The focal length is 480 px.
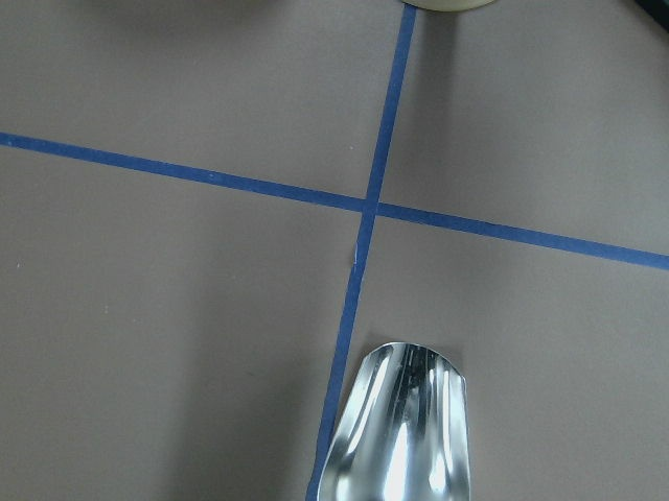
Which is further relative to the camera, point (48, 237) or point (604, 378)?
point (48, 237)

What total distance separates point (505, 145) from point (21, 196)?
37.1 cm

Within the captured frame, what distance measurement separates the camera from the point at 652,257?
13.51 inches

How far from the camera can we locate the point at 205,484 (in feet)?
1.154

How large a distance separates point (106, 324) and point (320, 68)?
0.827 ft

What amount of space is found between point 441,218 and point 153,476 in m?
0.284

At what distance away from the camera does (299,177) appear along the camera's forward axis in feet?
1.188

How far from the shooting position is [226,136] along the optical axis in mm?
367

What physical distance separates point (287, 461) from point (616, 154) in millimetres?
325

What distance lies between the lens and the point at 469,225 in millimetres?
352

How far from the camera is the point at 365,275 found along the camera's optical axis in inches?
13.96

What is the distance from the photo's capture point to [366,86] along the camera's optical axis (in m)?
0.363

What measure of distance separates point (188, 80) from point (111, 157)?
0.084 m

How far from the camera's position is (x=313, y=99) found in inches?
14.38

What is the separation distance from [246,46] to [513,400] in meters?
0.329

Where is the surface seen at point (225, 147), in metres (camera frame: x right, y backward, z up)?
(-0.084, -0.367, 0.077)

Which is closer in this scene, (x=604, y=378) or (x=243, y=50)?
(x=604, y=378)

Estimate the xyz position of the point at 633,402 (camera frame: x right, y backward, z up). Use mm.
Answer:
(209, -338, -108)

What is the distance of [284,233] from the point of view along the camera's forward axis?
36.0 centimetres

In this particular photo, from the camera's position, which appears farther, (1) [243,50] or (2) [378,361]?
(1) [243,50]

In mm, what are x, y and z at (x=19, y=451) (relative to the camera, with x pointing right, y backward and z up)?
(-238, -361, -152)
